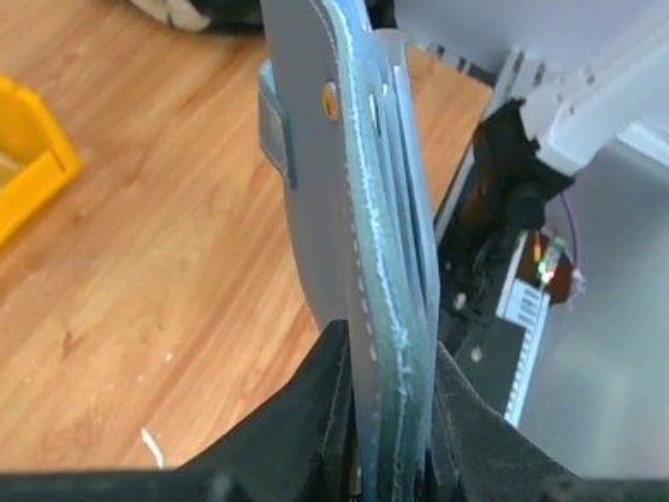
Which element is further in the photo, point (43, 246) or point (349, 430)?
point (43, 246)

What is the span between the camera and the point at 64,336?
55.5cm

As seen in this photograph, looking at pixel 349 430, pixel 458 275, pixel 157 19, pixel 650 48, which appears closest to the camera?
pixel 349 430

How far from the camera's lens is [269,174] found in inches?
27.22

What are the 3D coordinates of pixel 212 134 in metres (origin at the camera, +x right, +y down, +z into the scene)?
(-0.111, -0.107, 0.700)

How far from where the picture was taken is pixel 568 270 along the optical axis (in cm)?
72.4

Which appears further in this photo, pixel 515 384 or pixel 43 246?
pixel 515 384

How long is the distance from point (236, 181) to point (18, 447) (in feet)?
0.935

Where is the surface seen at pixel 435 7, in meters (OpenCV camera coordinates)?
(0.128, -0.304, 0.920)

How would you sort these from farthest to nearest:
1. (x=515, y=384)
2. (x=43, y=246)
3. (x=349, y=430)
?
(x=515, y=384) > (x=43, y=246) > (x=349, y=430)

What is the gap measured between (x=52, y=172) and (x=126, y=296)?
110mm

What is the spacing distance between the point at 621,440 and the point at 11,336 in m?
0.500

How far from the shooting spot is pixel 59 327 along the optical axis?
21.95 inches

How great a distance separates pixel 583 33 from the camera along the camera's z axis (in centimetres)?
86.4

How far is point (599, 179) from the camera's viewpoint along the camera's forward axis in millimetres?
821

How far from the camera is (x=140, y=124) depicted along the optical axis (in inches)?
26.92

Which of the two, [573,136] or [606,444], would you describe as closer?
[573,136]

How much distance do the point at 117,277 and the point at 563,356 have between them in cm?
39.3

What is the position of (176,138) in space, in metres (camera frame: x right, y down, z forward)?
(-0.141, -0.102, 0.684)

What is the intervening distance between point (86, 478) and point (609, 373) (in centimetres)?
69.8

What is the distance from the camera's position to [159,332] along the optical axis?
0.576 meters

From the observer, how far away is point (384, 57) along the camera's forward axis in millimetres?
121

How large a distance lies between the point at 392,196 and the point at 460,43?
883mm
